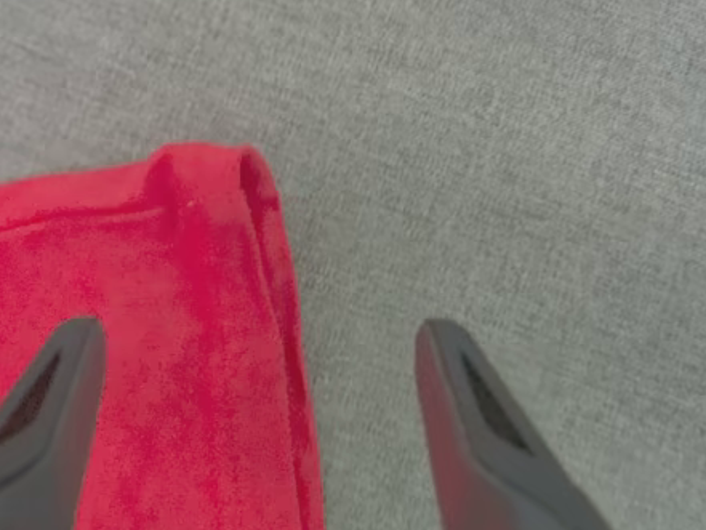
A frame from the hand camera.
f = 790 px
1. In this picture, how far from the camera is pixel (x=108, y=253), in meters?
The depth is 0.164 m.
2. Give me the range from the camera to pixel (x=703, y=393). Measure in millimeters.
193 mm, roughly.
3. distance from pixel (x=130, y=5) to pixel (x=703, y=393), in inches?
Close to 6.3 in.
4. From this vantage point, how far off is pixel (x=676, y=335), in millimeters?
Maybe 193 mm.
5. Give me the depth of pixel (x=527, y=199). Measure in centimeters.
It's about 19.2 cm away.
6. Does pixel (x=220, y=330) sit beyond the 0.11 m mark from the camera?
Yep
